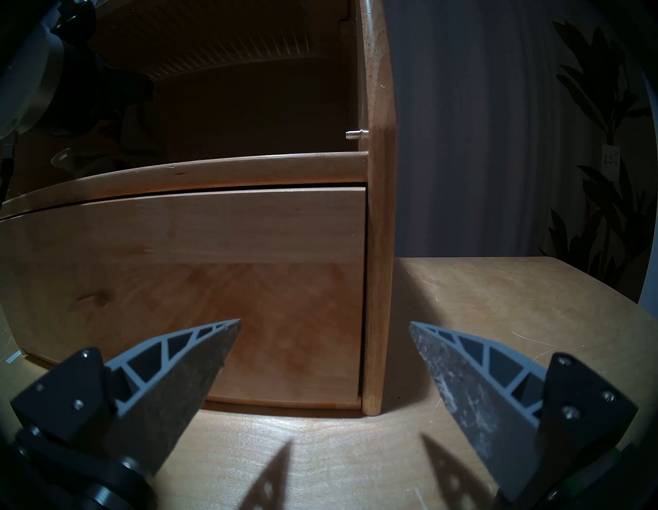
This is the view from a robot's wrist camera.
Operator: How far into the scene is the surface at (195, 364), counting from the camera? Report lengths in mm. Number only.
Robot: 76
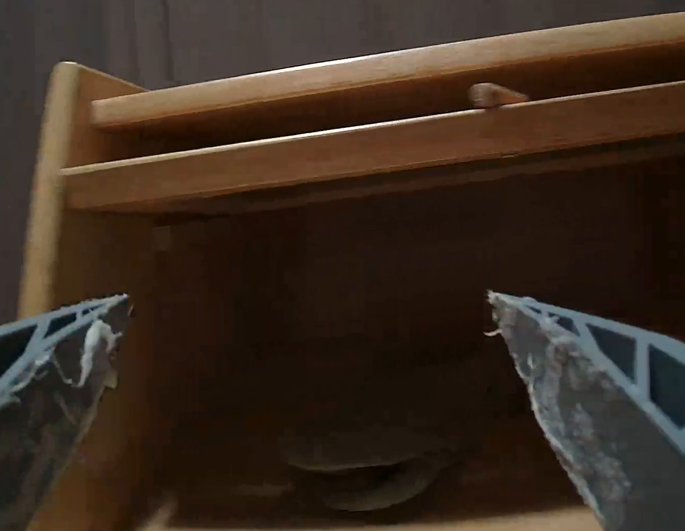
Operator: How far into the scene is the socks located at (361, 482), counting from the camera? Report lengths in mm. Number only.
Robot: 243
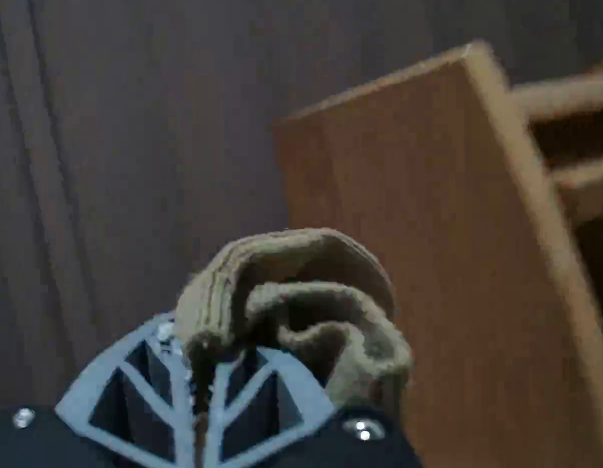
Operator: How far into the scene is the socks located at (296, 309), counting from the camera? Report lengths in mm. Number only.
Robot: 128
